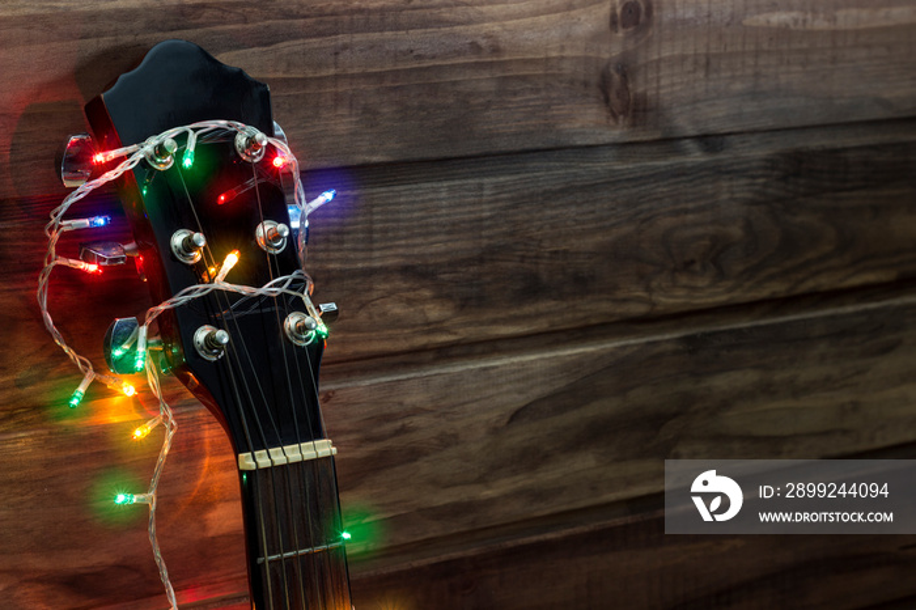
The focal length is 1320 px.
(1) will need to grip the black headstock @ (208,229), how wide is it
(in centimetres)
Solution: The span of the black headstock @ (208,229) from edge to edge is 6.5 cm.
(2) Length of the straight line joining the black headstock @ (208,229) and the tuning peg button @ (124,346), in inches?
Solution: The tuning peg button @ (124,346) lies at a distance from the black headstock @ (208,229) of about 2.3 in.
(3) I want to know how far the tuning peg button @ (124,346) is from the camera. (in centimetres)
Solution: The range from the camera to the tuning peg button @ (124,346) is 53.8 cm.
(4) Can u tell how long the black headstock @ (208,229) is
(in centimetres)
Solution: Along its longest axis, the black headstock @ (208,229) measures 17.2 cm.
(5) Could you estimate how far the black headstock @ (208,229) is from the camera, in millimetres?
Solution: Seen from the camera, the black headstock @ (208,229) lies at a depth of 541 mm.
